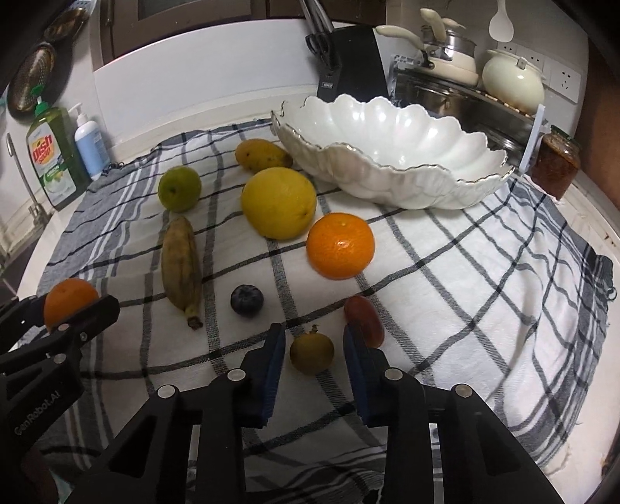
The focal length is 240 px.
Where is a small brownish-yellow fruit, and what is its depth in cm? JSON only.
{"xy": [312, 353], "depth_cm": 11.6}
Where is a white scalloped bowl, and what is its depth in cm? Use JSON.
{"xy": [391, 155], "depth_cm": 29.3}
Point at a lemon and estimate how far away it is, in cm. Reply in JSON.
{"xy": [279, 202], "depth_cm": 15.7}
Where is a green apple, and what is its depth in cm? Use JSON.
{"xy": [179, 189], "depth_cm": 19.7}
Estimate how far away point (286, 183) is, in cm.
15.8
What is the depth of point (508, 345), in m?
0.124
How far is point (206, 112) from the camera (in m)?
0.409
